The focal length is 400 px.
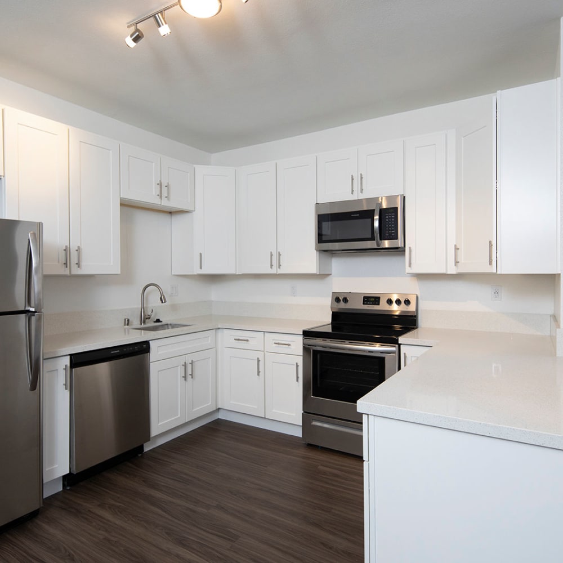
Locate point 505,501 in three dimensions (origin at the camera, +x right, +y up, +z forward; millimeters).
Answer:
(621, -610, 1099)

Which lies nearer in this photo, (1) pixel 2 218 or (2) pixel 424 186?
(1) pixel 2 218

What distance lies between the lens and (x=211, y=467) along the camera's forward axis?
9.00 ft

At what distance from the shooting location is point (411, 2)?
191 cm

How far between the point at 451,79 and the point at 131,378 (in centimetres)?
302

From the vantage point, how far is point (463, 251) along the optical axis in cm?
260

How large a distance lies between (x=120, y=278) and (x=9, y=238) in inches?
55.0

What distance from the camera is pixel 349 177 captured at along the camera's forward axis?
3.15m

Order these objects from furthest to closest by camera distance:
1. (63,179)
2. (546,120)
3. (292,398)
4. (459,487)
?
(292,398) → (63,179) → (546,120) → (459,487)

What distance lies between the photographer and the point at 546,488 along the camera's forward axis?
1054mm

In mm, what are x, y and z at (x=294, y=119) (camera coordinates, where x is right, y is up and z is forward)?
(108, 1381, 3375)

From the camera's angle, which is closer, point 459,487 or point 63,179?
point 459,487

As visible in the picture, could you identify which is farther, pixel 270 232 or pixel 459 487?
pixel 270 232

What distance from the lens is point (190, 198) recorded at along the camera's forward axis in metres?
3.69

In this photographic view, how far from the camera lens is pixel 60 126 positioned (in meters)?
2.61

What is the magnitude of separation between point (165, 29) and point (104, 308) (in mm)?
2181

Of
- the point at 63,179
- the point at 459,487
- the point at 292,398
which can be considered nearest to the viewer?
the point at 459,487

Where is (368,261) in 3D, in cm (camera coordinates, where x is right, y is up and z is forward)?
(75, 17, 342)

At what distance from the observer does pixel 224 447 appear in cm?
307

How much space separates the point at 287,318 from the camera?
3.82 metres

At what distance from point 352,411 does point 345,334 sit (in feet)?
1.84

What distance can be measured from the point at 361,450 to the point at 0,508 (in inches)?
84.3

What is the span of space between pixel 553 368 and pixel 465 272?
0.97 metres
